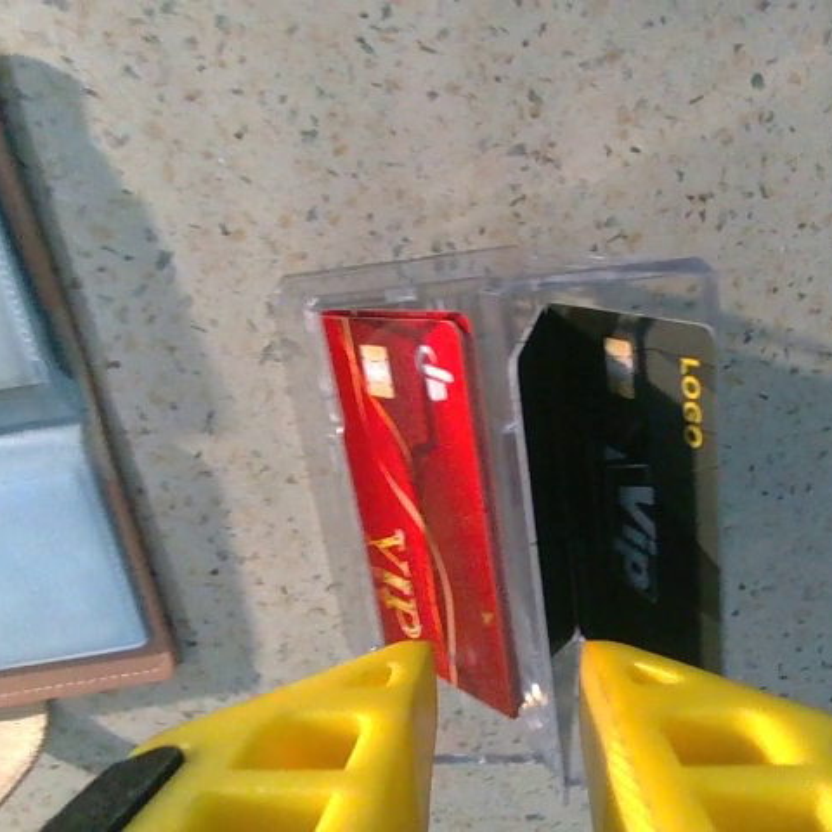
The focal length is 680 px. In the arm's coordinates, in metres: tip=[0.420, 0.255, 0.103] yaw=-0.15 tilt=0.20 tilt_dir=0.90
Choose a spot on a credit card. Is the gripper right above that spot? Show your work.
Credit card: pixel (404, 364)
Spot straight below the gripper: (487, 545)
Gap right in the image ~ -0.014 m
Gap up in the image ~ 0.033 m
Image right, in the arm's axes = (cos(yaw), sin(yaw)) = (cos(-0.15), sin(-0.15)) = (0.989, -0.149)
Image up, in the arm's axes = (-sin(yaw), cos(yaw)) = (0.149, 0.989)
Move = gap right * image right + gap up * image up = -0.014 * (0.989, -0.149) + 0.033 * (0.149, 0.989) = (-0.009, 0.035) m
New position = tip + move = (0.420, 0.255) + (-0.009, 0.035) = (0.411, 0.290) m
Length of the move = sqrt((-0.009)**2 + 0.035**2) = 0.036 m
Lined up (within 0.02 m)? 0.036 >= 0.02, so no
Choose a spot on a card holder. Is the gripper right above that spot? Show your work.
Card holder: pixel (51, 607)
Spot straight below the gripper: (487, 545)
Gap right in the image ~ -0.109 m
Gap up in the image ~ -0.033 m
Image right, in the arm's axes = (cos(yaw), sin(yaw)) = (cos(-0.15), sin(-0.15)) = (0.989, -0.149)
Image up, in the arm's axes = (-sin(yaw), cos(yaw)) = (0.149, 0.989)
Move = gap right * image right + gap up * image up = -0.109 * (0.989, -0.149) + (-0.033) * (0.149, 0.989) = (-0.113, -0.016) m
New position = tip + move = (0.420, 0.255) + (-0.113, -0.016) = (0.307, 0.239) m
Length of the move = sqrt((-0.113)**2 + (-0.016)**2) = 0.114 m
Lined up (within 0.02 m)? 0.114 >= 0.02, so no
